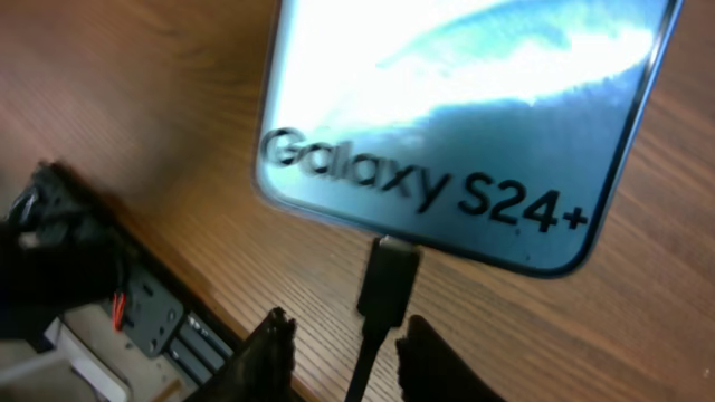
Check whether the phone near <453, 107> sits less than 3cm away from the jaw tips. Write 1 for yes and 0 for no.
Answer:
0
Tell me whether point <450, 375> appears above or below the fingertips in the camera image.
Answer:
below
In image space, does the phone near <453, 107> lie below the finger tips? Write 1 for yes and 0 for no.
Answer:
0
